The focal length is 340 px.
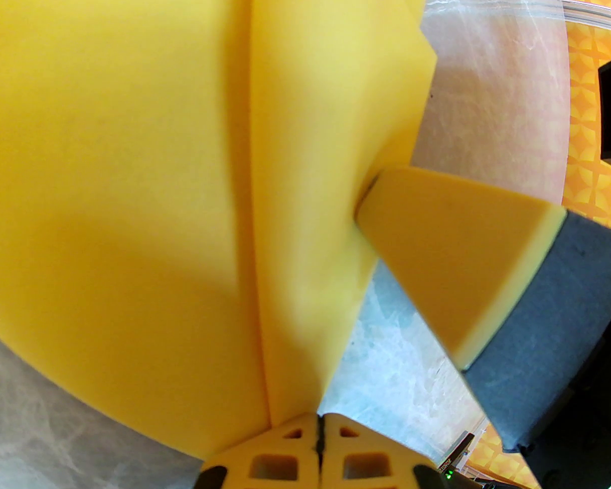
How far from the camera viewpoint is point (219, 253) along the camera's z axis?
57 millimetres

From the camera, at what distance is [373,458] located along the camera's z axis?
0.218 feet

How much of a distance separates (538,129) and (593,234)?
0.699 feet

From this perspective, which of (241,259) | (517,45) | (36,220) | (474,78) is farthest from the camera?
(517,45)

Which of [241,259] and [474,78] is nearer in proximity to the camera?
[241,259]

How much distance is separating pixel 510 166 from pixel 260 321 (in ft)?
0.529

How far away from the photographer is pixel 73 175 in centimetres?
3.8

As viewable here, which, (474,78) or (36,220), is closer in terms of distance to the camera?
(36,220)

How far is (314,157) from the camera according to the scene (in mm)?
59

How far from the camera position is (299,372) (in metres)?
0.078

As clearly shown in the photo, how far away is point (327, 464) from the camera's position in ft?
0.202

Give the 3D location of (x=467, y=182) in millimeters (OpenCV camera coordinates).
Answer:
(30, -12, 56)

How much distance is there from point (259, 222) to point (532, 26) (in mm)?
259

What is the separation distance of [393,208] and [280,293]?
28mm

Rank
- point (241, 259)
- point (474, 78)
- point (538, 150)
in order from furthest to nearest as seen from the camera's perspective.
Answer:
1. point (538, 150)
2. point (474, 78)
3. point (241, 259)

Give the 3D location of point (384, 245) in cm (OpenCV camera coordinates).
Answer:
(1.5, 0.0, 6.4)

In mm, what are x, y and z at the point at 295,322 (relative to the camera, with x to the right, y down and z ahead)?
(-2, 17, 72)

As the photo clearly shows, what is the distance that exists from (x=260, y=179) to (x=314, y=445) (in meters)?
0.060

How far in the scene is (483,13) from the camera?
10.3 centimetres

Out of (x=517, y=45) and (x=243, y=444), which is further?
(x=517, y=45)

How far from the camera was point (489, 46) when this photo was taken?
0.111m

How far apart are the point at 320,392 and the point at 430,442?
196mm

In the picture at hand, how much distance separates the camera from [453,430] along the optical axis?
0.274 metres
